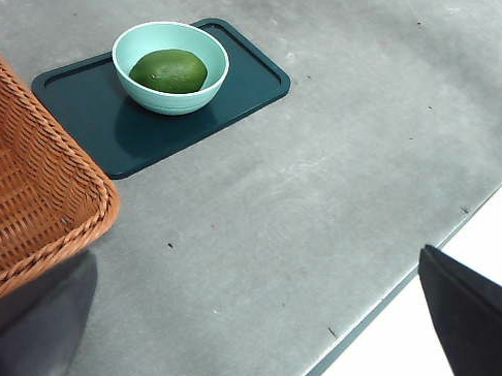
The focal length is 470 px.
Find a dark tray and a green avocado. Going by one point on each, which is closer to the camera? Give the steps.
Dark tray: at (253, 76), depth ≈ 58.6 cm
Green avocado: at (170, 70), depth ≈ 49.9 cm
Depths: 49.9 < 58.6
Closer to the camera: green avocado
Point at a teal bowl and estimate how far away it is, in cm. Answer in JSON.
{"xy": [143, 91], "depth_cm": 47.3}
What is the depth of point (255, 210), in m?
0.46
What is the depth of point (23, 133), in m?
0.42
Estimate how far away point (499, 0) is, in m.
0.86
